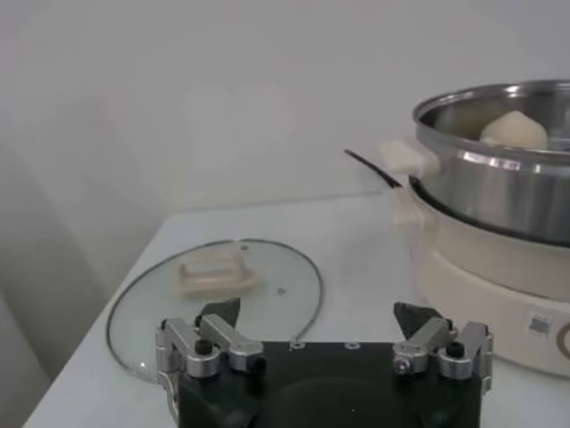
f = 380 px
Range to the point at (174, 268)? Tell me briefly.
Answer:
The range from the camera to the point at (174, 268) is 582 mm.
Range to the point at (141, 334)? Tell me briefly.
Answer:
The range from the camera to the point at (141, 334) is 466 mm.
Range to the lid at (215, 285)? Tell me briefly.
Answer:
The range from the camera to the lid at (215, 285) is 487 mm.
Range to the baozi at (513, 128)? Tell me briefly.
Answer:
The range from the camera to the baozi at (513, 128) is 424 mm.
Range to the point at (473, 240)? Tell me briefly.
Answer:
The range from the camera to the point at (473, 240) is 335 mm.
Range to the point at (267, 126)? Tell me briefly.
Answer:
The range from the camera to the point at (267, 126) is 679 mm.
